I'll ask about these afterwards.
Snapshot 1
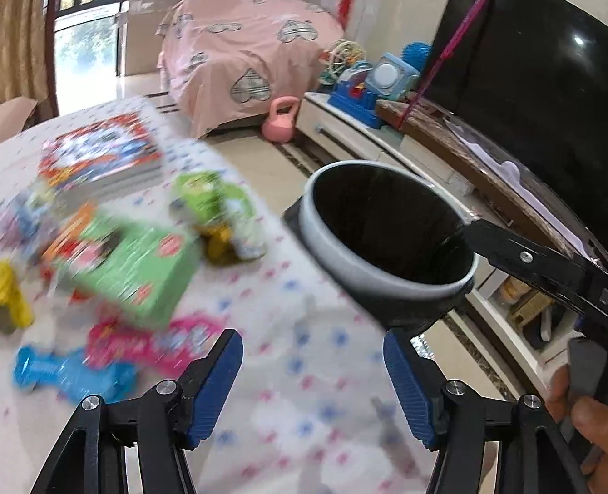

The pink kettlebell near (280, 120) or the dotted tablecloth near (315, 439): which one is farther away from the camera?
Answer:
The pink kettlebell
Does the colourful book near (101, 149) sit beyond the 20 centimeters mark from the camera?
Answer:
Yep
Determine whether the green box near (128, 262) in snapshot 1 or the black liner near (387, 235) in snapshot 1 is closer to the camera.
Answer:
The green box
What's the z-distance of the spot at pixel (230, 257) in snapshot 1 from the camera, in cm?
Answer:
About 21.9 centimeters
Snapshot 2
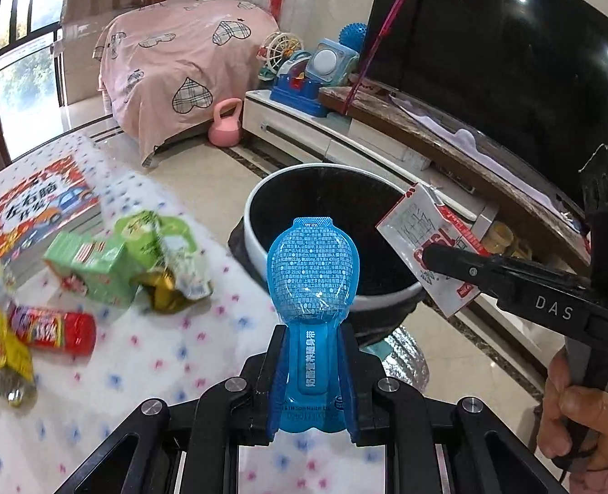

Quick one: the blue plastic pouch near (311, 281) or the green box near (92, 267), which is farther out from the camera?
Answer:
The green box
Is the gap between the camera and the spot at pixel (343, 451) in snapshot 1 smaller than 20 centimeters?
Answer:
Yep
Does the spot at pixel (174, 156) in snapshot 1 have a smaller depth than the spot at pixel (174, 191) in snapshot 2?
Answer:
Yep
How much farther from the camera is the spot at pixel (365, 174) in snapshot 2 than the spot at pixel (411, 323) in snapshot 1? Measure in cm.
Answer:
10.3 centimeters
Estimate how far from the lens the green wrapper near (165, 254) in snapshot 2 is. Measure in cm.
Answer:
About 19.8 centimeters
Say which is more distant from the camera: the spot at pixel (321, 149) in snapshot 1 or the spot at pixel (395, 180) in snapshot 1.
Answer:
The spot at pixel (321, 149) in snapshot 1
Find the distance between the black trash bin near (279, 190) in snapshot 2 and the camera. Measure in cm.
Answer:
About 32.2 centimeters
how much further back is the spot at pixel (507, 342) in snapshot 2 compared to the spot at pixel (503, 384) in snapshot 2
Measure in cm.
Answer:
About 11.3 centimeters
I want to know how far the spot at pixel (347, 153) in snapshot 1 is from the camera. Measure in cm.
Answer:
About 114.6 centimeters
